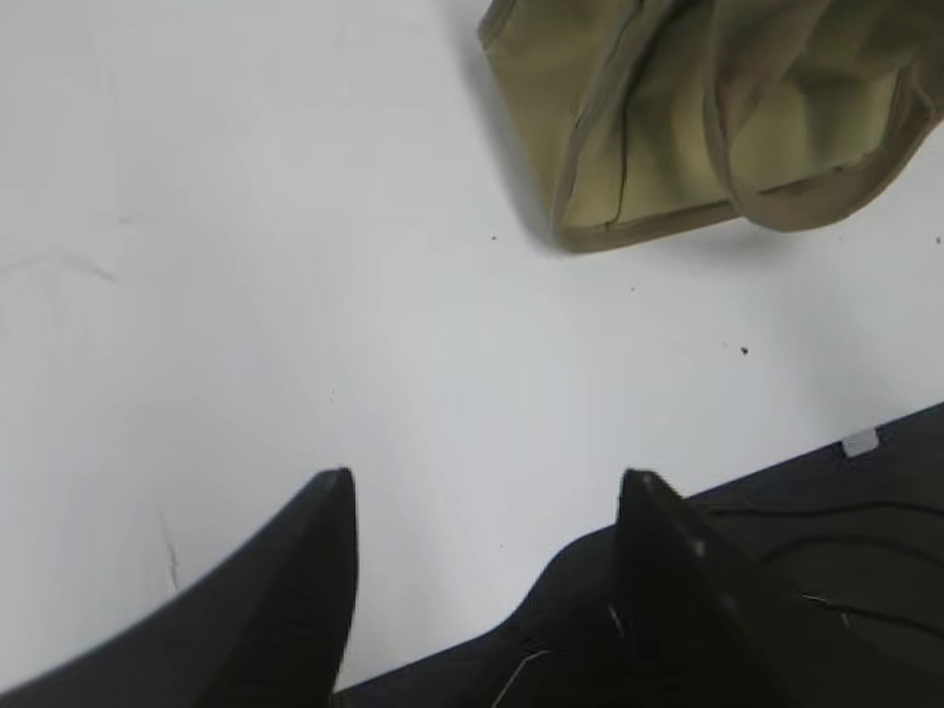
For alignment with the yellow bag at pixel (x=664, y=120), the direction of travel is right.
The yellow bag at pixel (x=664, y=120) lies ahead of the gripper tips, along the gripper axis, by 27 centimeters.
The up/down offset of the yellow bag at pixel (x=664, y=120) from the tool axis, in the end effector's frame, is 4 centimeters up.
